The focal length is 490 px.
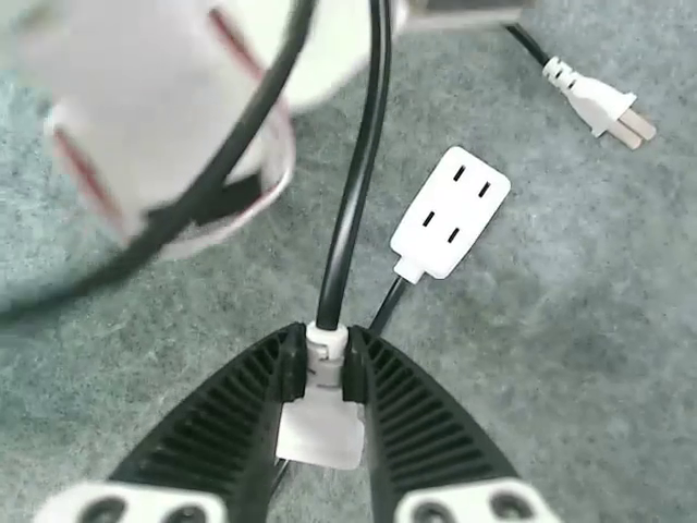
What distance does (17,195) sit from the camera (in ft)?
0.711

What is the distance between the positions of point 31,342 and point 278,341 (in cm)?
15.3

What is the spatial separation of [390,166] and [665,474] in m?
0.180

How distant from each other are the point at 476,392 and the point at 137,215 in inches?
6.58

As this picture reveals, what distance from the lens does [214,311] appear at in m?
0.214

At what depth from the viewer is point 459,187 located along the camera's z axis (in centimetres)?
19.8

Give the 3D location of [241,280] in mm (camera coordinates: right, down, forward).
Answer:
(-52, 8, 216)

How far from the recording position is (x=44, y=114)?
0.220 m

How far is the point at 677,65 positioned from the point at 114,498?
0.891 feet

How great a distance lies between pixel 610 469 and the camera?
0.212m

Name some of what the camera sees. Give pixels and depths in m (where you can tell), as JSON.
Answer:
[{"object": "outlet block", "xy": [449, 213], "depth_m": 0.199}, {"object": "white two-prong plug", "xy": [321, 428]}]

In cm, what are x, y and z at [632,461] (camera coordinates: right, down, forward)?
(11.8, 8.6, 21.3)

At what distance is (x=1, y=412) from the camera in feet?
0.686

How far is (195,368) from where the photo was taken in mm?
212

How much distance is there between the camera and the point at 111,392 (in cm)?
21.1
